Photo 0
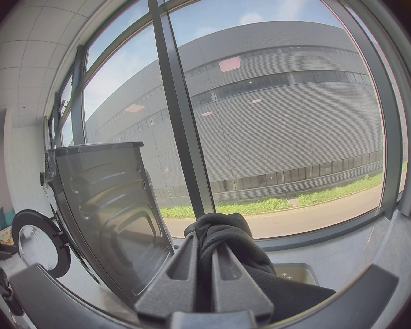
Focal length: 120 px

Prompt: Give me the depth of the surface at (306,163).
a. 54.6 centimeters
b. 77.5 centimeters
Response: a. 54.6 centimeters

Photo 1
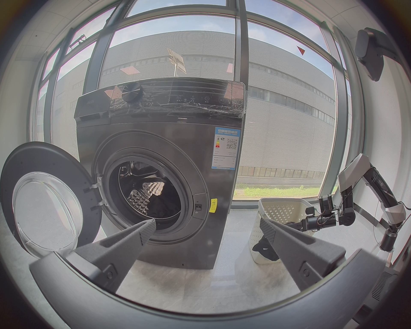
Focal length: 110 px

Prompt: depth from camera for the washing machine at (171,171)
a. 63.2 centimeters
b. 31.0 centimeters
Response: b. 31.0 centimeters

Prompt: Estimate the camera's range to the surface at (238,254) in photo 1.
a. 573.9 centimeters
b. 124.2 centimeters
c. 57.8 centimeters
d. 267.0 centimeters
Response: c. 57.8 centimeters

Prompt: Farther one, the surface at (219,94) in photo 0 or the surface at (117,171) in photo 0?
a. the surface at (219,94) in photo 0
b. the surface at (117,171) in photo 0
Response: a. the surface at (219,94) in photo 0

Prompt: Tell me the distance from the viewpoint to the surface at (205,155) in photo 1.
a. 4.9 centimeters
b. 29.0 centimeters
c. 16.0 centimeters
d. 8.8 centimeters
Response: b. 29.0 centimeters

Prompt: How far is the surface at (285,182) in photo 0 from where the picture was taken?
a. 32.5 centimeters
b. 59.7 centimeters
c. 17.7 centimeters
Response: b. 59.7 centimeters

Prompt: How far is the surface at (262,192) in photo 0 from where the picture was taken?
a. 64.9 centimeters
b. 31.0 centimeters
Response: a. 64.9 centimeters

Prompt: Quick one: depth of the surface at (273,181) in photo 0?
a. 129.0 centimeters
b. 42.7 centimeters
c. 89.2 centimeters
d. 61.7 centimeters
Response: d. 61.7 centimeters

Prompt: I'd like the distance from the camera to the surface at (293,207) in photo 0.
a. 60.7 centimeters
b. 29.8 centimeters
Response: a. 60.7 centimeters

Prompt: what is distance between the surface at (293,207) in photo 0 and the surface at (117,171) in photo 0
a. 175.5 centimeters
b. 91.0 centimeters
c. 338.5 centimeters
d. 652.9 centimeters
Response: b. 91.0 centimeters

